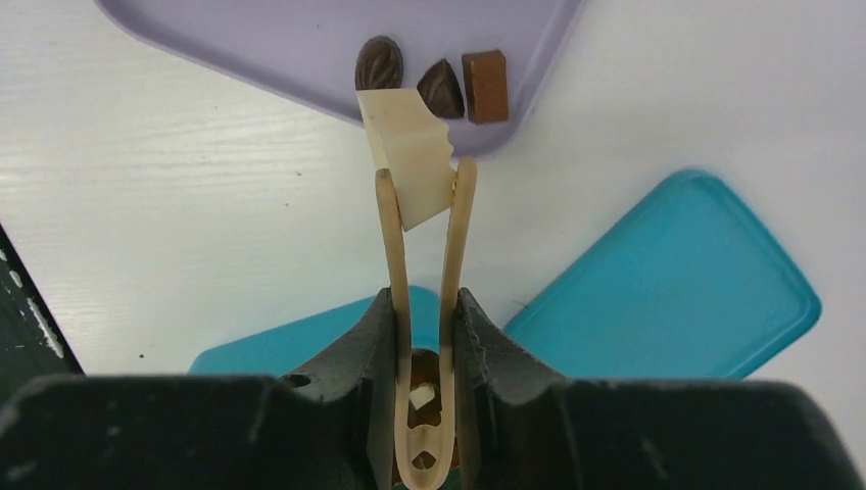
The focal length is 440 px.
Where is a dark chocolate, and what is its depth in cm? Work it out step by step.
Position in the image: (440, 92)
Edge pixels: (429, 68), (454, 118)
Span in pixels = sqrt((454 - 429)**2 + (118 - 68)**2) = 56 px
Physical span ~ 2.7 cm
Depth = focal length * physical span / span in pixels = 440 * 2.7 / 56 = 21.2 cm
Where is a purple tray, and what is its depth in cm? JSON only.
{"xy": [281, 43], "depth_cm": 22.0}
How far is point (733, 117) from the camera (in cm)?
26.1
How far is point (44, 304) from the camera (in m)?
0.275
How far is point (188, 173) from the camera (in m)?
0.247
